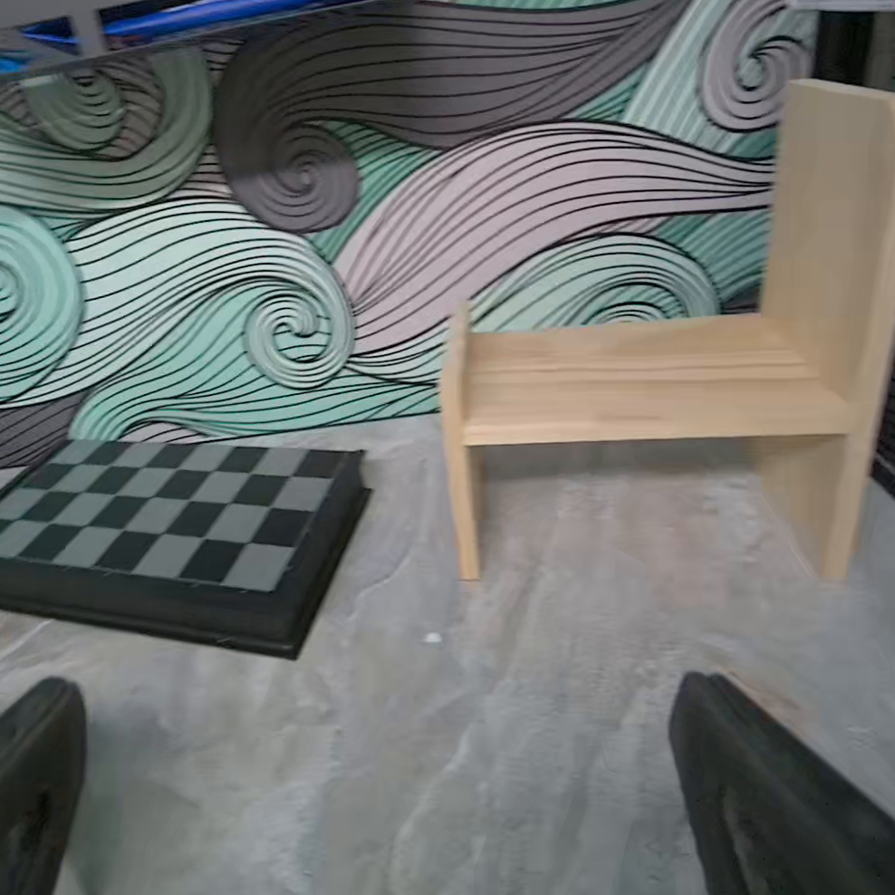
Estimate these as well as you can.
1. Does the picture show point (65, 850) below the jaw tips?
Yes.
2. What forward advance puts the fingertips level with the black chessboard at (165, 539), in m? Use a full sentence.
The forward offset of the black chessboard at (165, 539) from the gripper's fingertips along the approach axis is 0.267 metres.
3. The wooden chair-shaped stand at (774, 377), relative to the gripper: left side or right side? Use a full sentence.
The wooden chair-shaped stand at (774, 377) lies to the gripper's right.
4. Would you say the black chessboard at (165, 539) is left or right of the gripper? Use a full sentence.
Horizontally, the black chessboard at (165, 539) is offset from the gripper to the left.
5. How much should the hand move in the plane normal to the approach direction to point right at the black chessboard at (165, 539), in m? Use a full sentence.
In the gripper frame, pointing the fingers straight at the black chessboard at (165, 539) calls for a shift of 0.147 metres left and 0.208 metres down.
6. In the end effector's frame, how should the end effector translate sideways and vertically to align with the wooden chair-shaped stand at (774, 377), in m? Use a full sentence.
To center the wooden chair-shaped stand at (774, 377) on the tool axis, the gripper moves 0.235 metres right and 0.081 metres down.
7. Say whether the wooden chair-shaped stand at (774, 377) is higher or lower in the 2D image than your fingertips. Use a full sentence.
In the 2D image, the wooden chair-shaped stand at (774, 377) appears higher than the fingertips.
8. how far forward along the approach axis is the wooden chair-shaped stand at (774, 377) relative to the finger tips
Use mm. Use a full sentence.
The gripper's remaining advance to be level with the wooden chair-shaped stand at (774, 377) is 257 millimetres.
